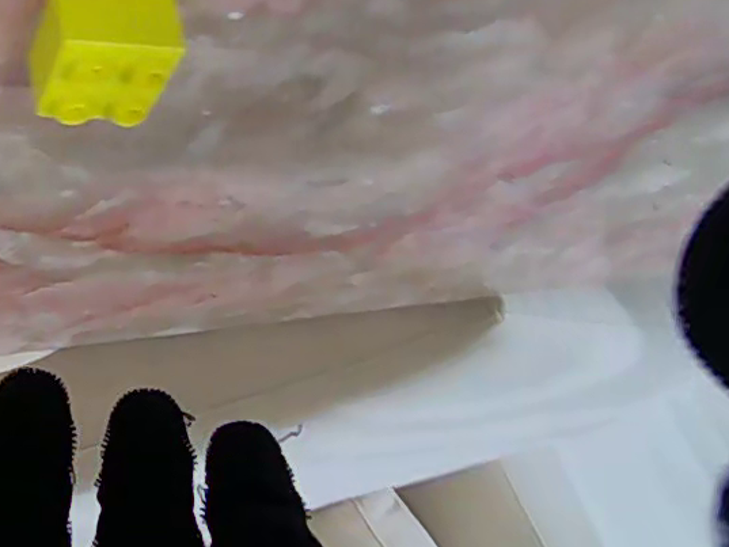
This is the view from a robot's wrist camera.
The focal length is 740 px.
[request] Estimate depth: the surface at 557,227. Tell me briefly.
[reply] Roughly 48.7 cm from the viewpoint.
[request] Based on this photo, what's the distance between the surface at 471,329 and the surface at 152,177? Tell me briefly.
[reply] roughly 38.3 cm
[request] How far back from the lens is the surface at 253,86? Tell me briefly.
[reply] Its depth is about 24.5 cm.
[request] Looking at this photo, what's the depth of the surface at 471,329? Tell me briefly.
[reply] Close to 61.8 cm.
[request] What's the distance from my viewpoint to the surface at 540,78? Tell me briefly.
[reply] Around 30.4 cm.
[request] dist the surface at 359,98 to the surface at 540,78? Tell me briefly.
[reply] 7.1 cm or so.
[request] What distance is the surface at 125,266 from the camera at? Tell me briefly.
[reply] Roughly 35.1 cm from the viewpoint.
